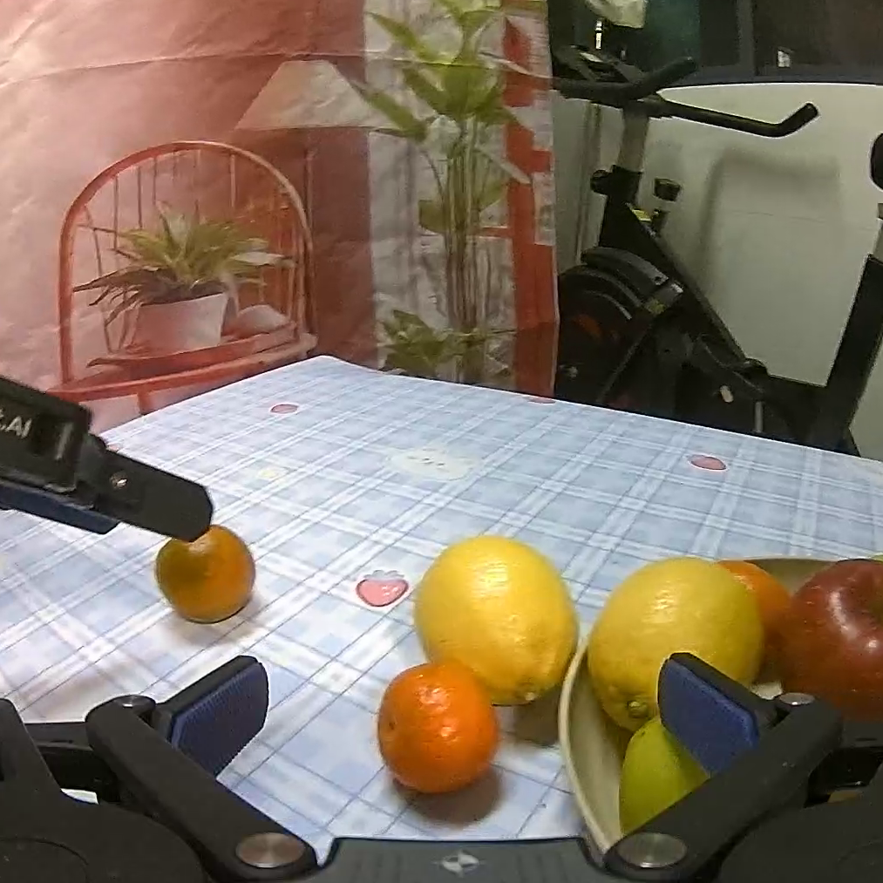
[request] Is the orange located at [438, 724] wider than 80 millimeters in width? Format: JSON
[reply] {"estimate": false}
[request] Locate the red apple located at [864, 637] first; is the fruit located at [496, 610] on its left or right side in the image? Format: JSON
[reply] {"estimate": "left"}
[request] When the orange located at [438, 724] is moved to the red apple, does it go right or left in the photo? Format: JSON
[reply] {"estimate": "right"}
